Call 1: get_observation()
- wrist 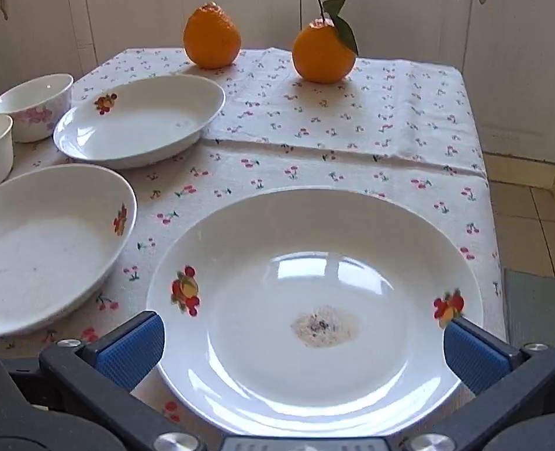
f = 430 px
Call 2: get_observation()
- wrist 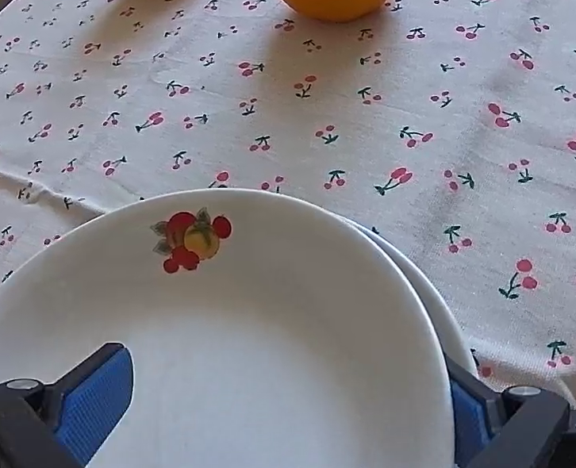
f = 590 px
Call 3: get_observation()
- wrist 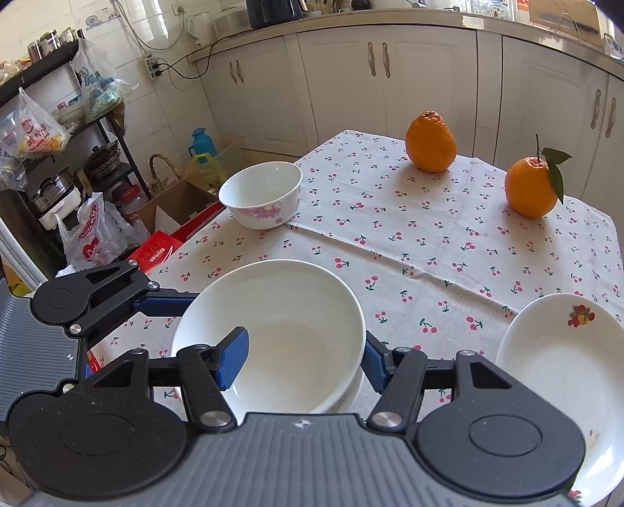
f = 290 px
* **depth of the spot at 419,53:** 749 mm.
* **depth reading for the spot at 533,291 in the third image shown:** 237 mm.
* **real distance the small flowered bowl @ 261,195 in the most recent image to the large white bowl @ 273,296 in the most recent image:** 261 mm.
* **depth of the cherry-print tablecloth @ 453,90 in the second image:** 287 mm.
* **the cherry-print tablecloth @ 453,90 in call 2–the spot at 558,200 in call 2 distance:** 85 mm.
